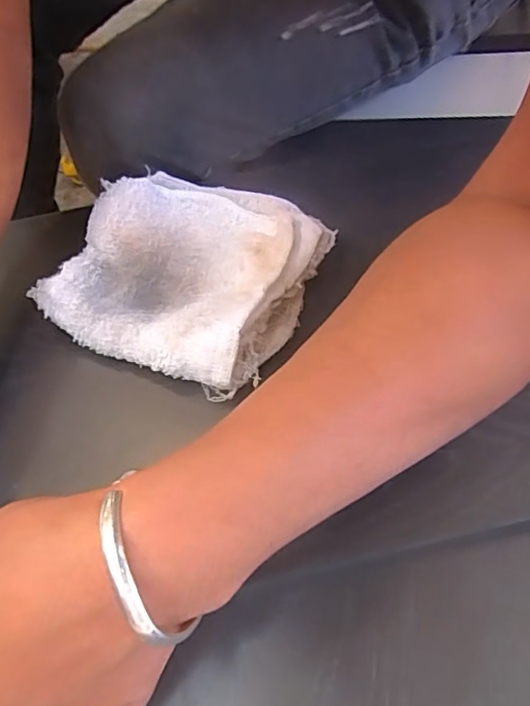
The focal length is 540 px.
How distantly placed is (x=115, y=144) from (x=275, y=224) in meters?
0.14

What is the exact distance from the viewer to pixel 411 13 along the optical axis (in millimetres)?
410

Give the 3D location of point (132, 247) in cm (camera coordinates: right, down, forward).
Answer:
(-8.1, -6.5, 33.2)

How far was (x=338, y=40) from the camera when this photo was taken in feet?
1.33

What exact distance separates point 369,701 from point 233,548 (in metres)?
0.10

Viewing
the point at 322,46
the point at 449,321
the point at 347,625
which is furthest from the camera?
the point at 322,46

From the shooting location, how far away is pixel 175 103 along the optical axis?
1.266 feet

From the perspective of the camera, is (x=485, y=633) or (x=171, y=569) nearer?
(x=171, y=569)

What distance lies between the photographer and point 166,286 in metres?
0.33

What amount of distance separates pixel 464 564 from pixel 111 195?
0.29 meters

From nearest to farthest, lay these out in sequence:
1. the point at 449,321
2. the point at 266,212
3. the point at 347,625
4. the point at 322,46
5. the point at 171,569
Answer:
1. the point at 171,569
2. the point at 449,321
3. the point at 347,625
4. the point at 266,212
5. the point at 322,46

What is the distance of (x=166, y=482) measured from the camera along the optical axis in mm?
185

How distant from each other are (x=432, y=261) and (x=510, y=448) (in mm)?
104

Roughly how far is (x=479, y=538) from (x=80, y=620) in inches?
6.95

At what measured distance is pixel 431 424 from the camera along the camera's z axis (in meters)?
0.22

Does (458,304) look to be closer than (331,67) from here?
Yes

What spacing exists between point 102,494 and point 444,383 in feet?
0.44

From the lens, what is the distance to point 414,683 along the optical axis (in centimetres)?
22.6

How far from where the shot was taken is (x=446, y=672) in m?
0.23

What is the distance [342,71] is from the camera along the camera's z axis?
42.0cm

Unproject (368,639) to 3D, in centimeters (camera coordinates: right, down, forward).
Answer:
(4.5, 12.6, 23.7)

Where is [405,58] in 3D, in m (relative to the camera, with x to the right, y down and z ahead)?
(0.116, -0.243, 0.444)

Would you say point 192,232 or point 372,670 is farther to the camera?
point 192,232
